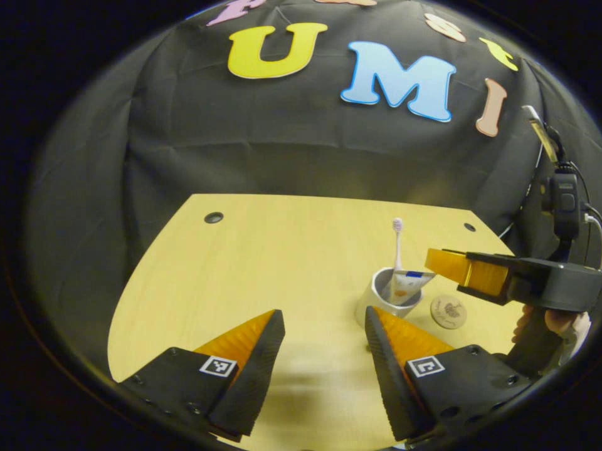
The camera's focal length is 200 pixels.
The real-world distance between point [451, 354] and point [348, 145] is approximately 66.7 centimeters.
Comparing point [348, 145] and point [449, 313], the more distant object is point [348, 145].
The distance from the camera to point [176, 175] is 69.3 centimeters.
